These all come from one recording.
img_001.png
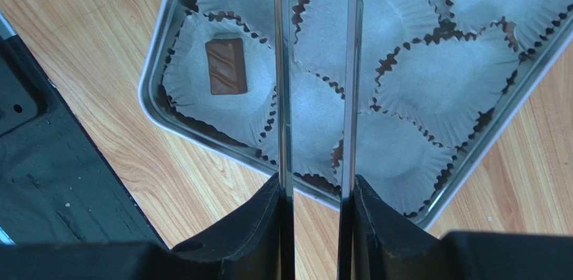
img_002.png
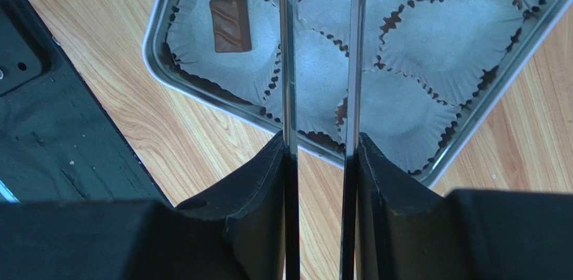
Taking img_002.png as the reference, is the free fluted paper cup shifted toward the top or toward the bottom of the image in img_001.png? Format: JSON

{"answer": "toward the bottom"}

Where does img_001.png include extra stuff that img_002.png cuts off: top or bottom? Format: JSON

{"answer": "top"}

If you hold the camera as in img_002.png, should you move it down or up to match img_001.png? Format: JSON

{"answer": "up"}

